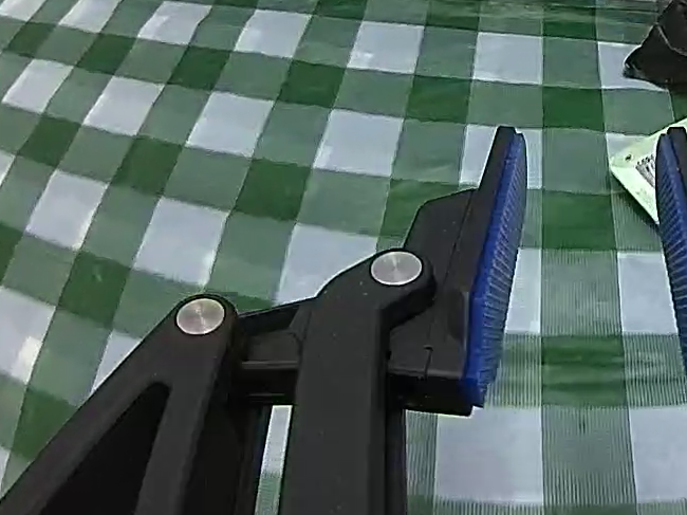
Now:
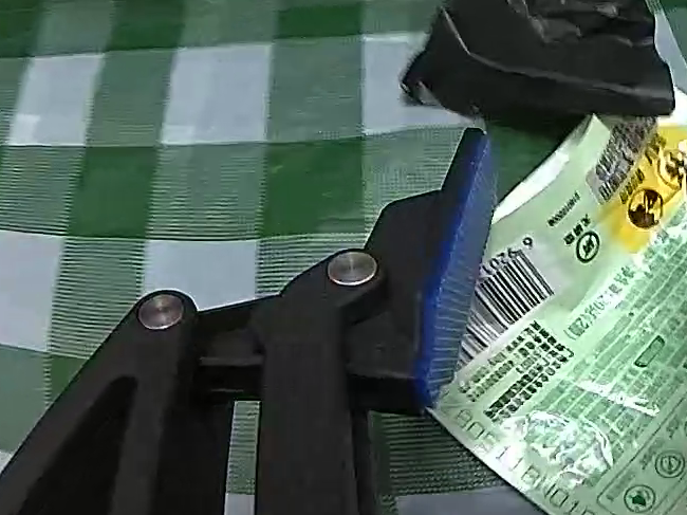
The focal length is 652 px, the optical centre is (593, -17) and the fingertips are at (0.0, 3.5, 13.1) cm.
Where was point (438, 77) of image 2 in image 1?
[646, 62]
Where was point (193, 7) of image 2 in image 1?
[486, 10]
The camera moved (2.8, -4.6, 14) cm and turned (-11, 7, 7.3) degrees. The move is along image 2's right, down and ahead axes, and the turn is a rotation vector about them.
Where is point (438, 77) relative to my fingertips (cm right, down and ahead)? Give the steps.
In image 1: (646, 62)
Lens distortion: small
Corrected for the turn = (646, 62) rotated by (11, -7, -7.3) degrees = (568, -66)
Disparity in y = -66 - 77 = -143 px
Pixels from centre = -66 - (-17) = -49 px
Depth = (focal length · move down - pixels from centre · move ahead) / disparity = (652 · (-4.6) - (-49) · 14) / (-143) = (-2999.2 - (-686)) / (-143) = -2313.2 / (-143) = 16.2 cm
Right of the camera ≈ -4.0 cm
Down from the camera ≈ 2.4 cm
From the fingertips = (right, down, depth) - fingertips = (-4.0, 2.4, 16.2) - (0.0, 3.5, 13.1) = (-4.0, -1.1, 3.1) cm
Would closing now pinch that exact spot? no
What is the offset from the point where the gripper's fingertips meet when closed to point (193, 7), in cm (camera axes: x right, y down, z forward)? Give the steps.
In image 1: (486, 10)
Lens distortion: too large to triangulate
Depth ≈ 17.1 cm
Right of the camera ≈ -12.1 cm
Down from the camera ≈ 0.7 cm
From the fingertips = (right, down, depth) - fingertips = (-12.1, 0.7, 17.1) - (0.0, 3.5, 13.1) = (-12.1, -2.8, 4.0) cm
Would closing now pinch that exact spot? no
